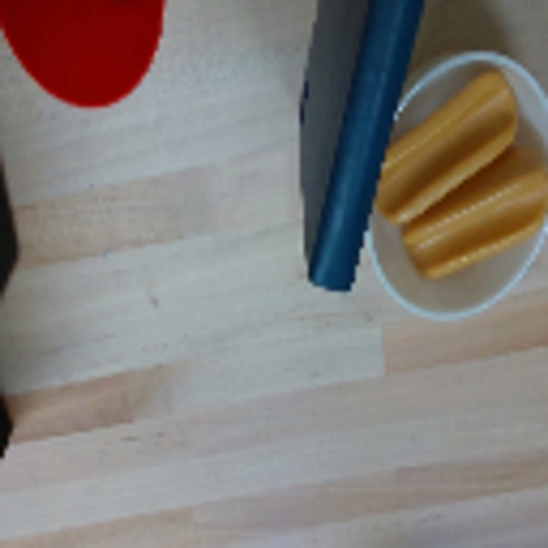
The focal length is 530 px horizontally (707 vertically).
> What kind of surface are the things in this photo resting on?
They are on a light wooden surface.
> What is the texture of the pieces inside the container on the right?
They have long ridges and grooves running along them.
> For this image, determine the depth of the surface at x=254, y=207. [centimeters] Round it. Digits only.
35
> Which sits closer to the camera, the surface at x=203, y=53 or the blue upright board at pixel x=361, y=130, in this frame?
blue upright board at pixel x=361, y=130
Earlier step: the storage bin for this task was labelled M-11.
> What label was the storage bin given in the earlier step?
M-11
> I need to know which is nearer the camera, the surface at x=443, y=117 or the point at pixel x=83, y=44.
point at pixel x=83, y=44
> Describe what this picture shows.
A white rounded container holding two yellow-orange pieces sits beside an upright blue and dark object on a pale wooden surface, with part of a smooth red object at the top left and dark shapes at the left edge.
